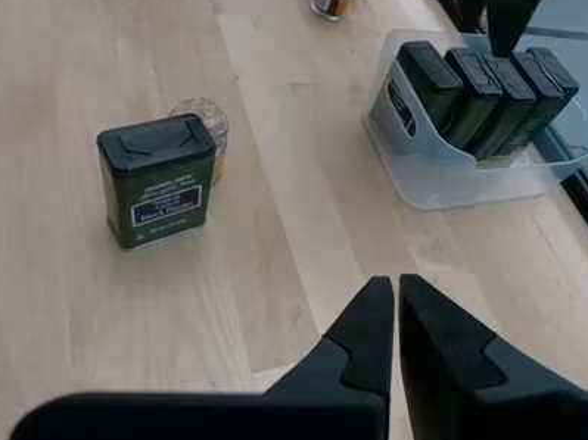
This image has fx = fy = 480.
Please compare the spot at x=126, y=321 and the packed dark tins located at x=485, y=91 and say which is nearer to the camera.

spot at x=126, y=321

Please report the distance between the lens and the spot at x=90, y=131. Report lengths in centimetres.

36

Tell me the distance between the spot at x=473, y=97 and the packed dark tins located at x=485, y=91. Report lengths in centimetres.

1

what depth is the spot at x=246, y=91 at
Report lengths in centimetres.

42

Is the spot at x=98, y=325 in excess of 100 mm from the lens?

yes

